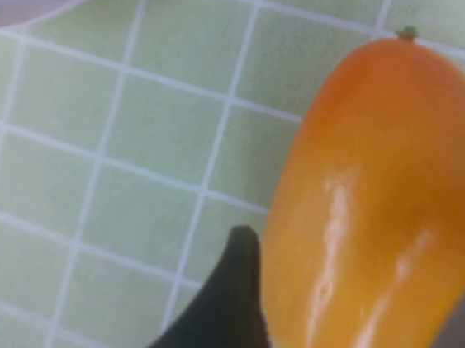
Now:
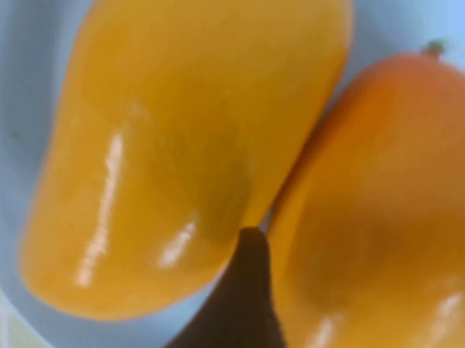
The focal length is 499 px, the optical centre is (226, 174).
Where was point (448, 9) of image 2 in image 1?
out of view
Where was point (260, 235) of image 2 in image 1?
on the gripper
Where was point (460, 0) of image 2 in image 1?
out of view
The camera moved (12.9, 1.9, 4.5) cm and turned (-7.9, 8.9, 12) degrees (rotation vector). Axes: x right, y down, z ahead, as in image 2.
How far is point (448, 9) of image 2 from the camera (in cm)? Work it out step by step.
Same point in image 1: out of view, so can't triangulate
Depth by eye ≈ 16.5 cm
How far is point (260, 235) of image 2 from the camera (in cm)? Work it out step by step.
Same point in image 1: it moves with the camera, so can't triangulate
Depth by eye ≈ 11.2 cm
